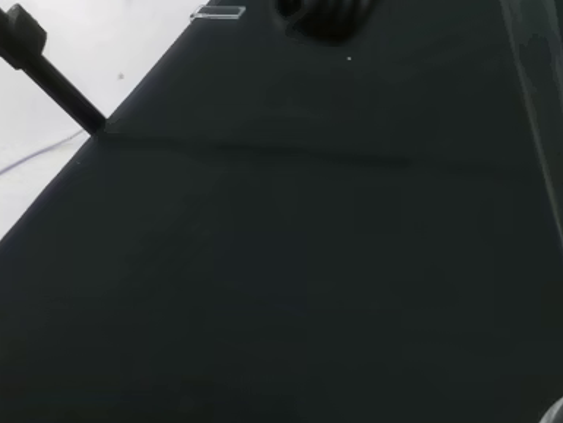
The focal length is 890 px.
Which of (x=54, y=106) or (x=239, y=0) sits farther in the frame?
(x=54, y=106)

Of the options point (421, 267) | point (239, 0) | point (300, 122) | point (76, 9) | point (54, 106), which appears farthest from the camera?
point (76, 9)

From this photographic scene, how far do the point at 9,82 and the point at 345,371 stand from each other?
75.07 inches

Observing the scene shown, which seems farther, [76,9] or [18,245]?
[76,9]

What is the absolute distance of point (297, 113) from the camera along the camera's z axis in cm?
62.9

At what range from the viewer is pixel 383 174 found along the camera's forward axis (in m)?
0.561

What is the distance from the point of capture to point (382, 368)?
17.64 inches

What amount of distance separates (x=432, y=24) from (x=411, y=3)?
0.041 metres

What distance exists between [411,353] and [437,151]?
0.539 ft

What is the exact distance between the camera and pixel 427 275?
489mm

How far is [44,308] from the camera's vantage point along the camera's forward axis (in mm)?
525

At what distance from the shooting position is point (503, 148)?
56.0 cm

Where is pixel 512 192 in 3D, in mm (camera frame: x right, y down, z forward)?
(137, -11, 527)

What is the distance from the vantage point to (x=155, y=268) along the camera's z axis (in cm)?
53.4

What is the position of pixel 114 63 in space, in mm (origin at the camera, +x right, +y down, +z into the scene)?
(-406, -362, 2183)

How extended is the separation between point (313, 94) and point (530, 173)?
177 millimetres

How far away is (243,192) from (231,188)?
0.034 ft

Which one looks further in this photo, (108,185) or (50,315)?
(108,185)

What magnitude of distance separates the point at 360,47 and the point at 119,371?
0.327m

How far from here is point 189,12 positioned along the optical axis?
7.573ft

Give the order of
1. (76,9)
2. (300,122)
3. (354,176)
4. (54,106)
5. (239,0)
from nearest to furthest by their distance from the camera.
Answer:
(354,176), (300,122), (239,0), (54,106), (76,9)

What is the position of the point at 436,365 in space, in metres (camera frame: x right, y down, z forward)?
(0.076, 0.076, 0.444)

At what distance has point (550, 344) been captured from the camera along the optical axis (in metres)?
0.440
